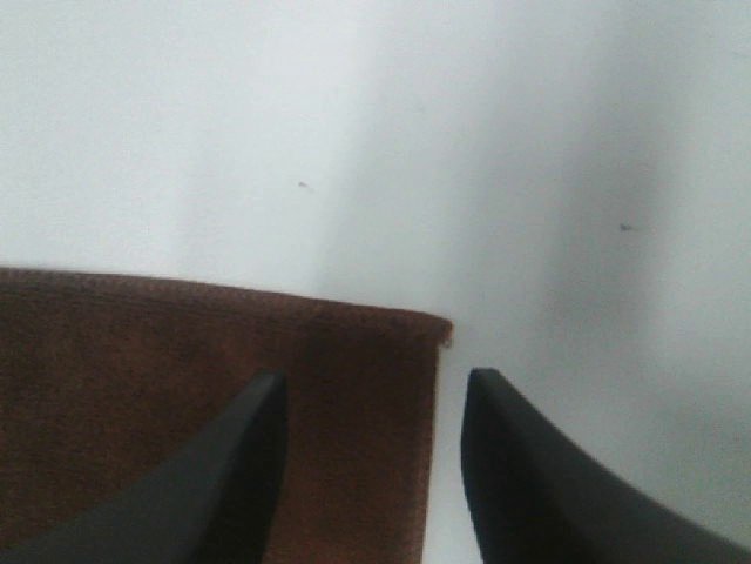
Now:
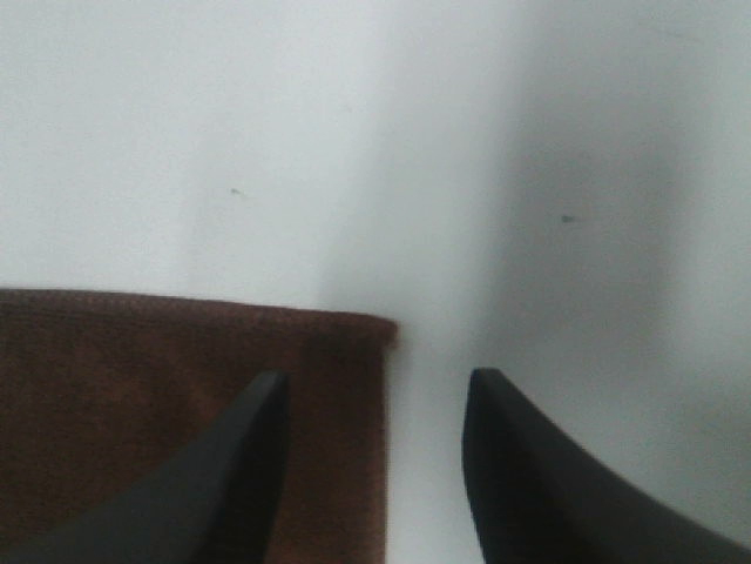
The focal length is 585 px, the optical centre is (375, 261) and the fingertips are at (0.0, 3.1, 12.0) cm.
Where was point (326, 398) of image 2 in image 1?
[379, 394]
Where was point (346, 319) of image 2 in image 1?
[403, 316]
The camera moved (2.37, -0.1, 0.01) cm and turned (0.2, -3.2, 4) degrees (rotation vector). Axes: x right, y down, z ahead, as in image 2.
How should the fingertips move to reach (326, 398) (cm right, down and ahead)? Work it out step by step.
Match in image 1: (379, 394)
Lens distortion: small
With the camera's turn undone = (379, 394) rotated by (-0.2, 3.2, -4) degrees = (421, 395)
Shift in x = 421 - 326 = 95 px
Pixels from centre = 421 - 375 = 46 px
Depth = (focal length * move right - pixels from centre * move ahead) / shift = (585 * 2.37 - 46 * 0.01) / 95 = (1386.45 - 0.46) / 95 = 1385.99 / 95 = 14.6 cm
Right of the camera = (x - centre x) * depth / focal length = (326 - 375) * 14.6 / 585 = -1.2 cm
Down from the camera = (y - centre y) * depth / focal length = (398 - 261) * 14.6 / 585 = 3.4 cm
Offset = (right, down, depth) - fingertips = (-1.2, 3.4, 14.6) - (0.0, 3.1, 12.0) = (-1.2, 0.3, 2.6) cm
Between the fingers? no
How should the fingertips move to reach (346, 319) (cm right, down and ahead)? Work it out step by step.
Match in image 1: (403, 316)
Lens distortion: small
With the camera's turn undone = (403, 316) rotated by (-0.2, 3.2, -4) degrees = (440, 315)
Shift in x = 440 - 346 = 94 px
Pixels from centre = 440 - 375 = 65 px
Depth = (focal length * move right - pixels from centre * move ahead) / shift = (585 * 2.37 - 65 * 0.01) / 94 = (1386.45 - 0.65) / 94 = 1385.8 / 94 = 14.7 cm
Right of the camera = (x - centre x) * depth / focal length = (346 - 375) * 14.7 / 585 = -0.7 cm
Down from the camera = (y - centre y) * depth / focal length = (319 - 261) * 14.7 / 585 = 1.5 cm
Offset = (right, down, depth) - fingertips = (-0.7, 1.5, 14.7) - (0.0, 3.1, 12.0) = (-0.7, -1.6, 2.7) cm
Between the fingers? no
